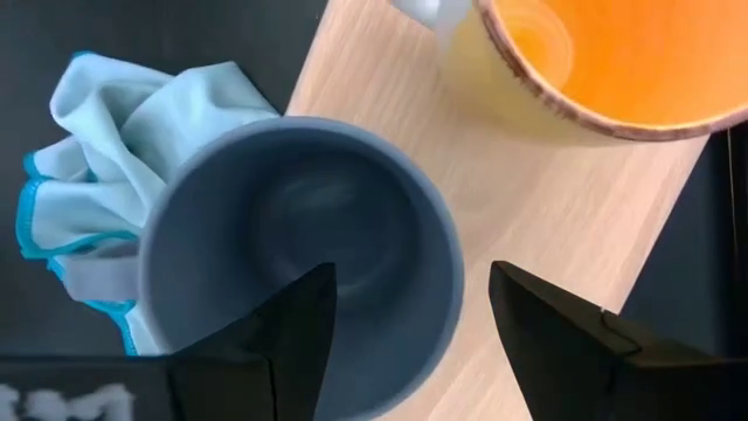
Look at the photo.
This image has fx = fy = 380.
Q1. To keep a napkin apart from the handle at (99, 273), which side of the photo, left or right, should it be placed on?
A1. Right.

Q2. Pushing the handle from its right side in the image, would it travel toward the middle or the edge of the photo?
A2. The edge.

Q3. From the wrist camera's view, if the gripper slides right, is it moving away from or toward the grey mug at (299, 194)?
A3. Away from.

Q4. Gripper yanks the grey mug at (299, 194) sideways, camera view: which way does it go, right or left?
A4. Right.

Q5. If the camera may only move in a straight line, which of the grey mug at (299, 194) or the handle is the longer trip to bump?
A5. The grey mug.

